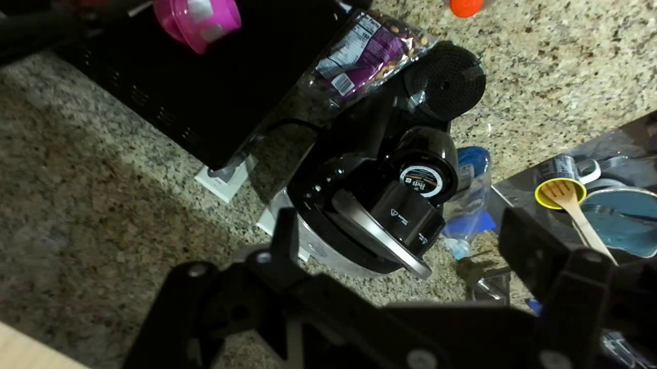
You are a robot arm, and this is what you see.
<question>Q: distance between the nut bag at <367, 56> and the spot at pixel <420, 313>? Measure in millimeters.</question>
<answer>526 mm</answer>
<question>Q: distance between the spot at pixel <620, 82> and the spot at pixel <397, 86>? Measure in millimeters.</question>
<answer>332 mm</answer>
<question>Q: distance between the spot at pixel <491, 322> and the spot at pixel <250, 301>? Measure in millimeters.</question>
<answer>67 mm</answer>
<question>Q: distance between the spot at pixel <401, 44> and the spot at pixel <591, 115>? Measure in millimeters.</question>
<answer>337 mm</answer>
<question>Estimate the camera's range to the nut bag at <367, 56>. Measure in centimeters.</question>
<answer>56.8 cm</answer>
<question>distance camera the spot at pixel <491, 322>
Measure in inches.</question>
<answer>3.6 in</answer>
